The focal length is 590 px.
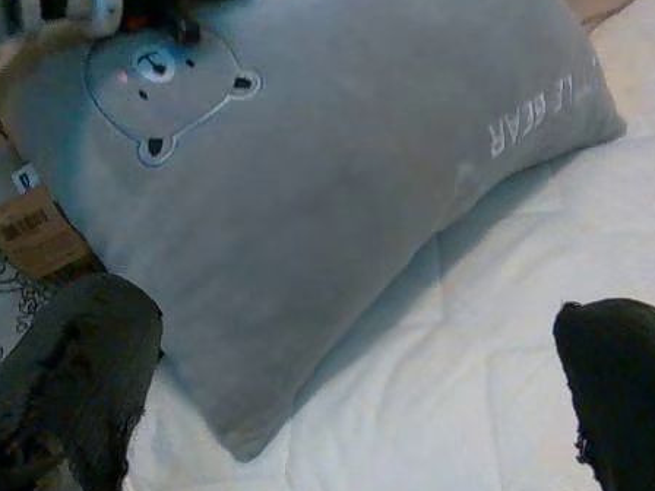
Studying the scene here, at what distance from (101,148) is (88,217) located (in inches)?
1.52

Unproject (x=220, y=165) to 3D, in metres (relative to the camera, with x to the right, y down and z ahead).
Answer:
(-0.056, -0.041, 0.308)

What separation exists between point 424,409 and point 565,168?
0.250m

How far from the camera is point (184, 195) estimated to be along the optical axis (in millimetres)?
307

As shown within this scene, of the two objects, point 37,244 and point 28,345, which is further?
point 37,244

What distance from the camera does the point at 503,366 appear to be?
1.080 ft

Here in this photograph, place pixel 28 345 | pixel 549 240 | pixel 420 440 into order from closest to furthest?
pixel 28 345 < pixel 420 440 < pixel 549 240

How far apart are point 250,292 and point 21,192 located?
0.160 m

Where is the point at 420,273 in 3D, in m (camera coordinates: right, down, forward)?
(0.062, 0.020, 0.404)

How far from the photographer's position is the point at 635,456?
0.261 ft

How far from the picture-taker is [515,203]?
0.445 m

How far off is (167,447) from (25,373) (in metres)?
0.298

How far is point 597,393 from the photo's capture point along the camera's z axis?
9.0 cm

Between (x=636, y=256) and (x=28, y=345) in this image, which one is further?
(x=636, y=256)

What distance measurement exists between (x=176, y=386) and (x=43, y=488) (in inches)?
12.47

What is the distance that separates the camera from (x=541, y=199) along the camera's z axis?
44.3cm

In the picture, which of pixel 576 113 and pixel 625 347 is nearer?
pixel 625 347

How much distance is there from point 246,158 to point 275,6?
87mm

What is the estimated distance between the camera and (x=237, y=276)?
31.7 cm

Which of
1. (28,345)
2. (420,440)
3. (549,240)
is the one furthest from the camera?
(549,240)

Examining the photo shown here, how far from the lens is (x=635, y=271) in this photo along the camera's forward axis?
0.366 m

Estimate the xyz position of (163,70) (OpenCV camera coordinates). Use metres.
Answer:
(-0.086, -0.091, 0.307)

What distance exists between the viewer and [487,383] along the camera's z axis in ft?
1.059
